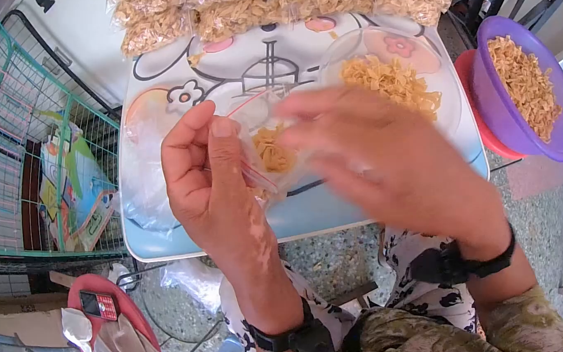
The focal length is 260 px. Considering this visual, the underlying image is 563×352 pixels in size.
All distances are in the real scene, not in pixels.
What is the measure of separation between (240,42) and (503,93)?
458mm

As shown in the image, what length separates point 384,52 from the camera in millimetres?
358

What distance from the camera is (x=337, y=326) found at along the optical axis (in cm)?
36.3

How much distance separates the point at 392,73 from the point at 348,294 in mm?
731

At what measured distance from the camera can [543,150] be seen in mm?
273

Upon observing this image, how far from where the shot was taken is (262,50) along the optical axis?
1.206 ft

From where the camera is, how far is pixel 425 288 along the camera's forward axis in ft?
1.159

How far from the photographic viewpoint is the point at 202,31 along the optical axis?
1.143 ft

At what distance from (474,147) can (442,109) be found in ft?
0.458

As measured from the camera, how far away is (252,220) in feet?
0.565

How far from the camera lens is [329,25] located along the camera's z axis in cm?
37.4

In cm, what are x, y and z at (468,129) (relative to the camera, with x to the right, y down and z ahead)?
(30.2, -8.0, 32.9)

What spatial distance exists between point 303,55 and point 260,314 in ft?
1.152

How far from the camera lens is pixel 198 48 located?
375 millimetres

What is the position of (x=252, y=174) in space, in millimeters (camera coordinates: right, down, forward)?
(-22, -1, 198)

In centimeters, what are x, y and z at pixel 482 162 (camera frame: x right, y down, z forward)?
(32.2, -2.4, 31.8)

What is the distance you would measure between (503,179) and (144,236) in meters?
1.276

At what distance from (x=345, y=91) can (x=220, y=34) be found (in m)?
0.324
